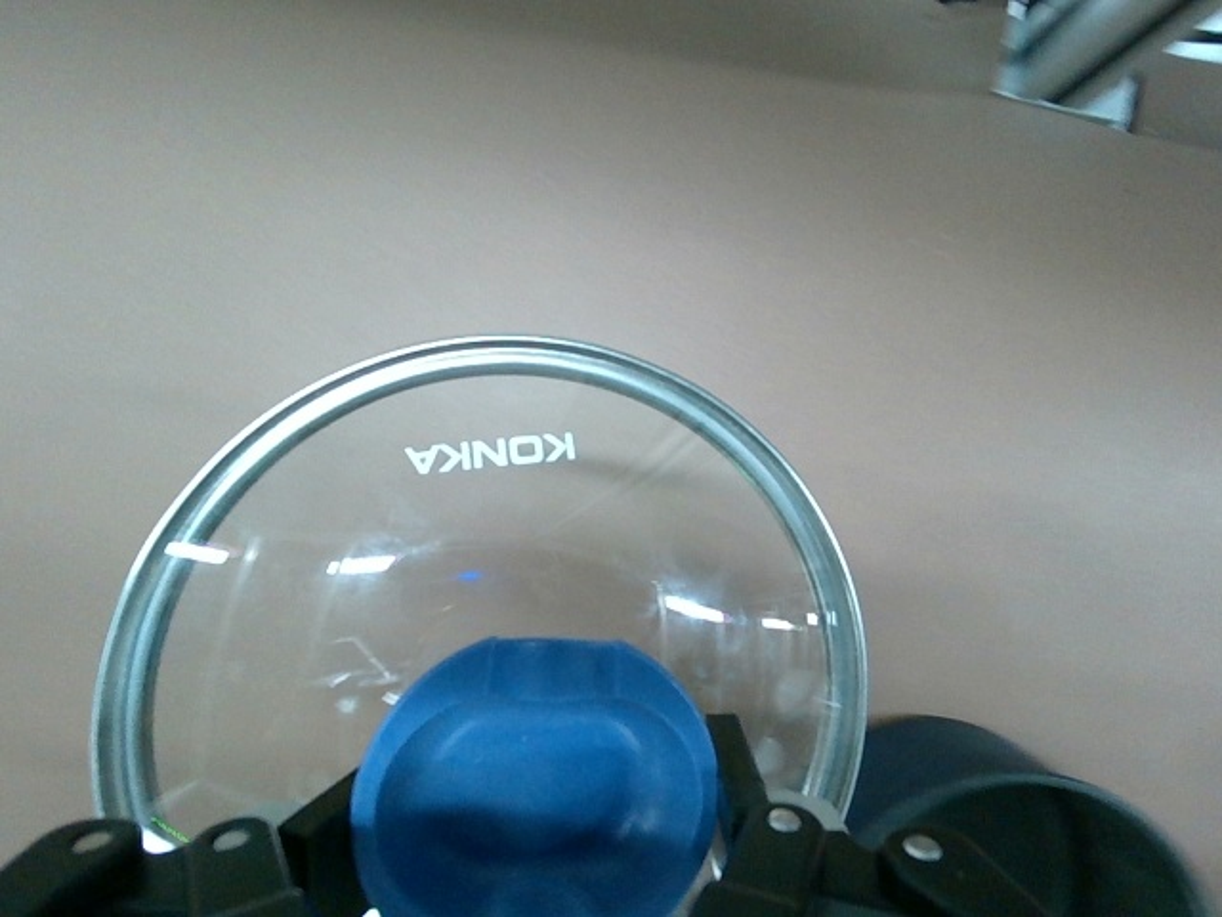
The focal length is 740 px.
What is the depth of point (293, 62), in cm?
34.8
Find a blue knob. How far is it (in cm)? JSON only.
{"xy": [535, 795], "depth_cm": 11.4}
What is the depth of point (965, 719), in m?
0.37
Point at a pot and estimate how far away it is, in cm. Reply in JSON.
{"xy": [1012, 812], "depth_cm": 35.2}
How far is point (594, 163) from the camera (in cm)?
35.5
